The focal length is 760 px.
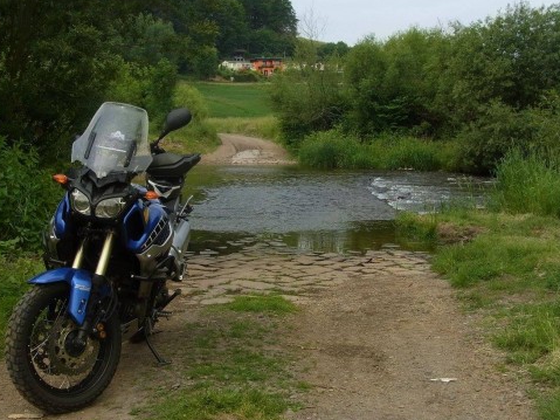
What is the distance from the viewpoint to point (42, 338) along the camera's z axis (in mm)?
4068

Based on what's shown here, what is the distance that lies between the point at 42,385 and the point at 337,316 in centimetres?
304

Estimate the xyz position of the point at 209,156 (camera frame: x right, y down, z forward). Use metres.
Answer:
(-3.80, -2.91, 41.35)

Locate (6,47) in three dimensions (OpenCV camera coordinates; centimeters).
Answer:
(-353, -210, 990)

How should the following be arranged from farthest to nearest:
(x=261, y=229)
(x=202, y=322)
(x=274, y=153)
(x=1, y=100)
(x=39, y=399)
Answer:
(x=274, y=153), (x=261, y=229), (x=1, y=100), (x=202, y=322), (x=39, y=399)

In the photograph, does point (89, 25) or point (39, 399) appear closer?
point (39, 399)

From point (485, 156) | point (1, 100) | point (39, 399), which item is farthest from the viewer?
point (485, 156)

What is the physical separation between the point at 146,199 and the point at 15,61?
6.22m

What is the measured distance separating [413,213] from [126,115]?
912cm

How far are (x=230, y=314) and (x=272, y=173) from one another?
22343 mm

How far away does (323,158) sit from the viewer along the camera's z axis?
35509 millimetres

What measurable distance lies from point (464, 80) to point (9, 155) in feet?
79.0

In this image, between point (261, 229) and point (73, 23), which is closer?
point (73, 23)

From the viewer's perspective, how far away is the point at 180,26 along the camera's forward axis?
42.2ft

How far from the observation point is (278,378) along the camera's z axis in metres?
4.61

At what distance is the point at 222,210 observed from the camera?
1596 centimetres

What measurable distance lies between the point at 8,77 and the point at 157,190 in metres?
5.22

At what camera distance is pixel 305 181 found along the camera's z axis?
24.5m

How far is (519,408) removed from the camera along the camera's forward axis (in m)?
4.13

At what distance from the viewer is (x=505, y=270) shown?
7601mm

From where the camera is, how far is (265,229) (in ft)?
42.1

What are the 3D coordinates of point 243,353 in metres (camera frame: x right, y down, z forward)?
(-0.24, 0.97, 5.14)
